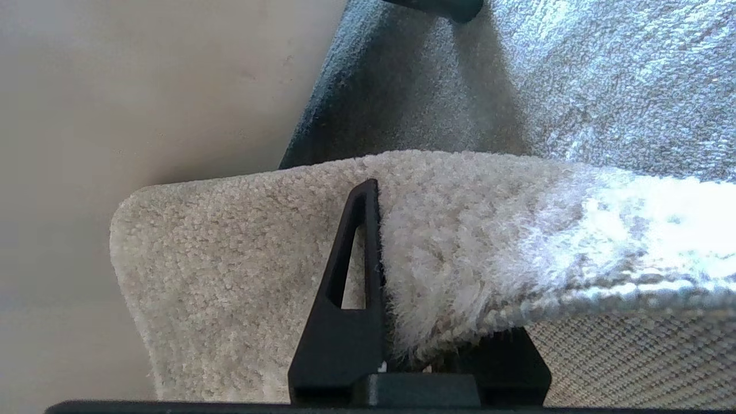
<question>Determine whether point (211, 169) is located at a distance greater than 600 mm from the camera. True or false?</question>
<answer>False</answer>
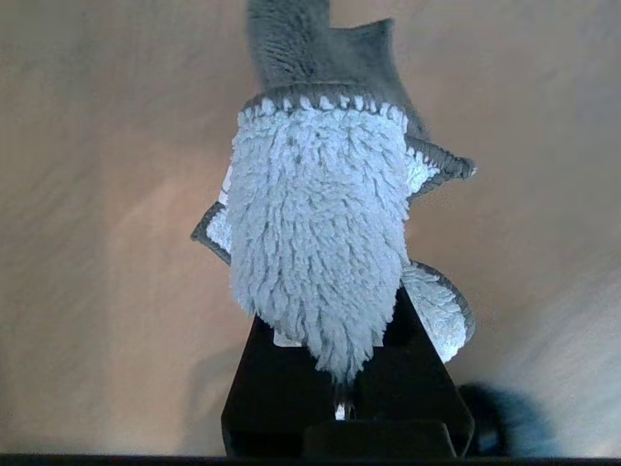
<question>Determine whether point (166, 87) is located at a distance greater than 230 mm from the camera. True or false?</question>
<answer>True</answer>
